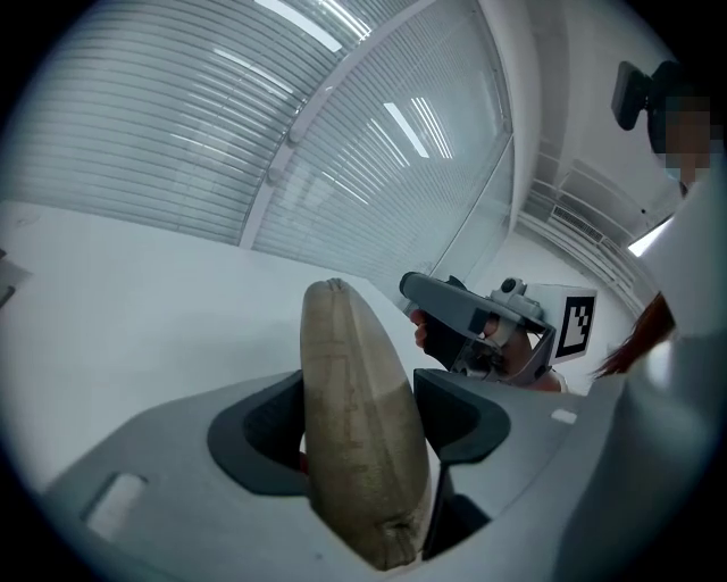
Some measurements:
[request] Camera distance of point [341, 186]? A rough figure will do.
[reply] 47 centimetres
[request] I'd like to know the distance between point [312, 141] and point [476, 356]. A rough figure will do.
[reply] 54 centimetres
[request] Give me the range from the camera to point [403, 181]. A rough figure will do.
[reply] 59 centimetres
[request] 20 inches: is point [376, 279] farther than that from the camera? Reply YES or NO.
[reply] YES
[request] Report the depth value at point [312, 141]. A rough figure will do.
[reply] 34 centimetres
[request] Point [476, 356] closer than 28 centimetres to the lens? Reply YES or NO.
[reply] YES
